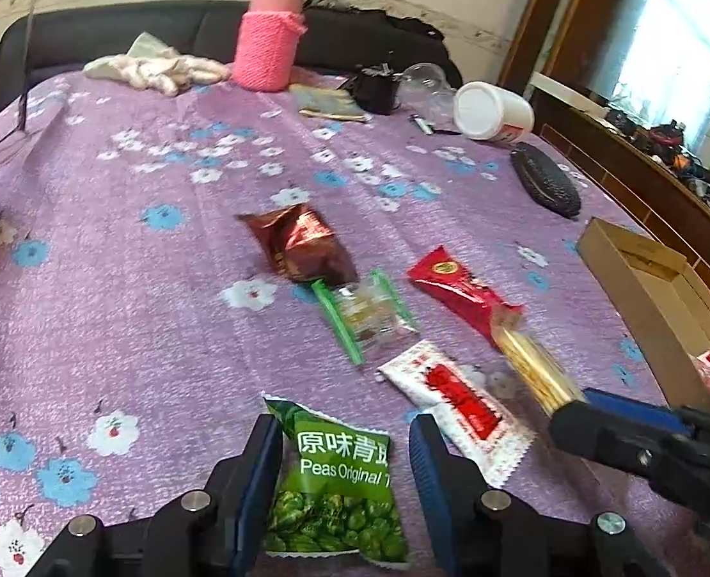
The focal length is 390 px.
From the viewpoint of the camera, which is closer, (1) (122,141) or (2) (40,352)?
(2) (40,352)

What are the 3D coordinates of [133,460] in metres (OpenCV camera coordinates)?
(-0.078, 0.059, 0.112)

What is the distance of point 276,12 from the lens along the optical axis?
39.8 cm

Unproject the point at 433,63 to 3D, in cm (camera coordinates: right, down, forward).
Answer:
(32.1, -92.8, 140.0)

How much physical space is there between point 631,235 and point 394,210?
0.271 metres

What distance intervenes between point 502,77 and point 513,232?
1.555 metres

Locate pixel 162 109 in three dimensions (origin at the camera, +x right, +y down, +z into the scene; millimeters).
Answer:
(-205, -198, 357)

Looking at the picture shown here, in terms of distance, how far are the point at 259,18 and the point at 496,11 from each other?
167.0cm

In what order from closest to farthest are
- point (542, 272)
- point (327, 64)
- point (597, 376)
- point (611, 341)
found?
1. point (597, 376)
2. point (611, 341)
3. point (542, 272)
4. point (327, 64)

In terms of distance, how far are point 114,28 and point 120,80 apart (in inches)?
39.02

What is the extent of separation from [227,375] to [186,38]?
1.392 metres

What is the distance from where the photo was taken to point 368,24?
1277 mm

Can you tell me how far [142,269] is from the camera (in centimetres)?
18.1

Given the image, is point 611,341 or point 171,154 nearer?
point 611,341

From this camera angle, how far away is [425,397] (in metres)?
0.157

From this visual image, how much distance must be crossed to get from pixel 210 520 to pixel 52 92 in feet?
1.765

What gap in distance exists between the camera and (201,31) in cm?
107.0

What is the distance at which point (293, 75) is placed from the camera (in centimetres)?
50.9

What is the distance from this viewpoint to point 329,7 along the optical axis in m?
1.264

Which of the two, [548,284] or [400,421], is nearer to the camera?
[400,421]

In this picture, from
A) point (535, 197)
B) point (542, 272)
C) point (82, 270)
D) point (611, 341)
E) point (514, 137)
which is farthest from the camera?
point (514, 137)

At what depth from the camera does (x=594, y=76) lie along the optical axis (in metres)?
1.225

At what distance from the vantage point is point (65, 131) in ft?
0.921
